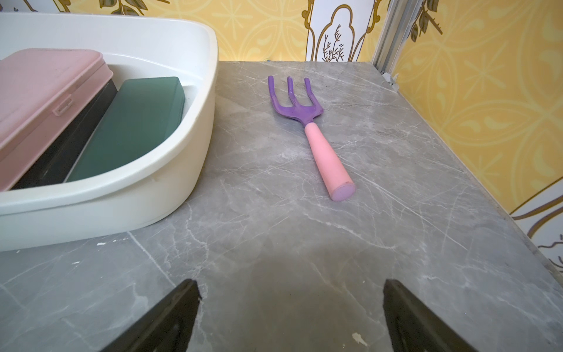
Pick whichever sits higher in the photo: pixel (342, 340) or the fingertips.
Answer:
The fingertips.
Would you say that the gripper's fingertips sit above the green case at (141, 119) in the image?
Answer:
No.
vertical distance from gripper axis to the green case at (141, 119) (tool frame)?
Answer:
Up: 0.044 m.
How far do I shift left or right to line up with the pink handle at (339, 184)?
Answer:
Right: 0.050 m.
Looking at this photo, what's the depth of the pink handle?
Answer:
0.191 m.
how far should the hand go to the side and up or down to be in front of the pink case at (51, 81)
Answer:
Left: 0.235 m, up: 0.079 m.
